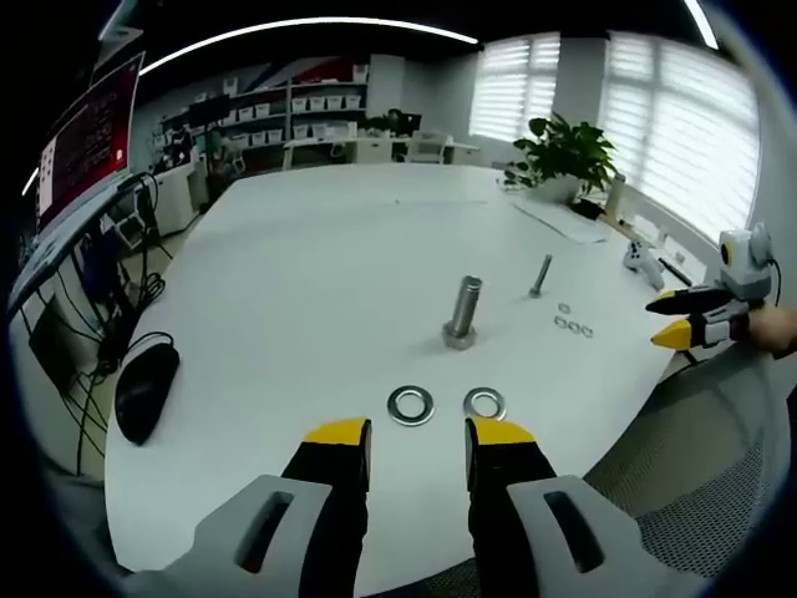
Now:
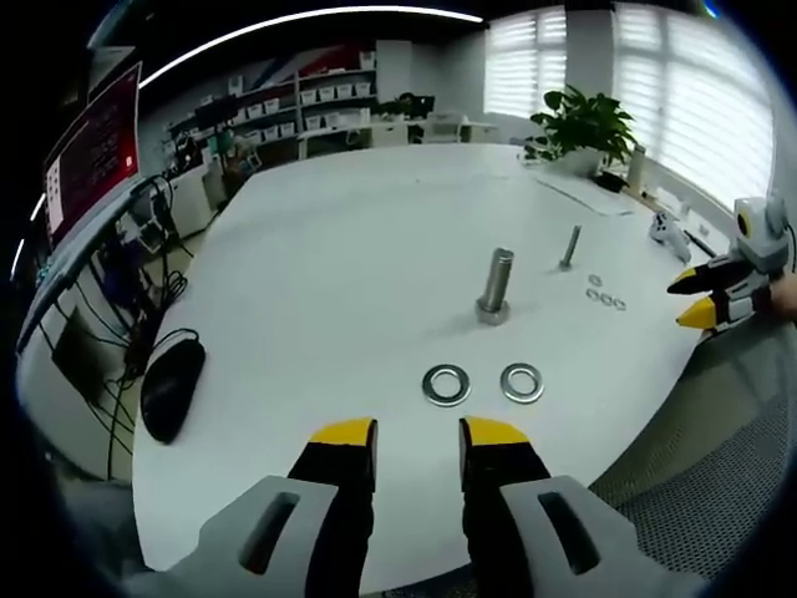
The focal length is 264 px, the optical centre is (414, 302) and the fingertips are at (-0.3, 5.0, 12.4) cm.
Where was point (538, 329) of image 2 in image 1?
[504, 354]
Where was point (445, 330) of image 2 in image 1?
[412, 353]
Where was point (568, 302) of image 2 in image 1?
[536, 328]
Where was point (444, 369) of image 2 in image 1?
[409, 390]
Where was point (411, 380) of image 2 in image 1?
[377, 399]
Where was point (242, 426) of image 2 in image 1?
[215, 434]
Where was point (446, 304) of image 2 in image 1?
[414, 327]
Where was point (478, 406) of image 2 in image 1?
[442, 427]
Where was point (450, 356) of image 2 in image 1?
[415, 378]
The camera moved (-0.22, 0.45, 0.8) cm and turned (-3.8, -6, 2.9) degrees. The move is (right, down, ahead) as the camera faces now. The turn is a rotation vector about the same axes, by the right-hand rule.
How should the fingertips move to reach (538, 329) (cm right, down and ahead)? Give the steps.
Match in image 1: (504, 354)
Lens distortion: small
Corrected for the turn = (504, 354) rotated by (3.8, 6, -2.9) degrees = (537, 332)
Parallax in y = 332 - 329 = 3 px, too small to triangulate
Estimated depth ~ 22.7 cm
Right of the camera ~ 11.7 cm
Down from the camera ~ 2.5 cm
Offset = (right, down, depth) - fingertips = (11.7, 2.5, 22.7) - (-0.3, 5.0, 12.4) = (12.0, -2.5, 10.3) cm
If I closed now, would that point be between the fingertips? no
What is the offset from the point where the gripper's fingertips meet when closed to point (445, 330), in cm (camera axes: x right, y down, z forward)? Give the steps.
Match in image 1: (412, 353)
Lens distortion: small
Corrected for the turn = (412, 353) rotated by (3.8, 6, -2.9) degrees = (442, 335)
Parallax in y = 335 - 330 = 5 px, too small to triangulate
Estimated depth ~ 23.0 cm
Right of the camera = (x - centre x) * depth / focal length = (445 - 414) * 23.0 / 264 = 2.7 cm
Down from the camera = (y - centre y) * depth / focal length = (330 - 302) * 23.0 / 264 = 2.4 cm
Offset = (right, down, depth) - fingertips = (2.7, 2.4, 23.0) - (-0.3, 5.0, 12.4) = (3.0, -2.6, 10.6) cm
If I closed now, would that point be between the fingertips? no
